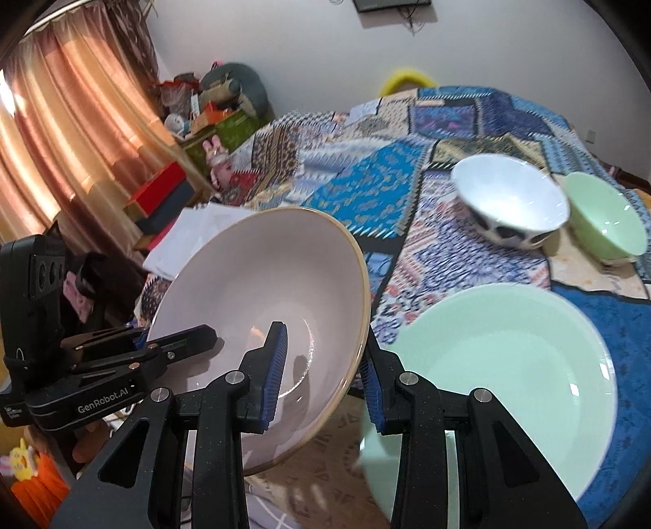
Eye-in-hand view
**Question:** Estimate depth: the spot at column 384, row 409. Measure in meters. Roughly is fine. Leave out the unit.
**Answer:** 0.07

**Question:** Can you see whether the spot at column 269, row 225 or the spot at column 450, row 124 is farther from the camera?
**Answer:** spot at column 450, row 124

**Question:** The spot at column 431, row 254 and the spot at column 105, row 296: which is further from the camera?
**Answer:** spot at column 105, row 296

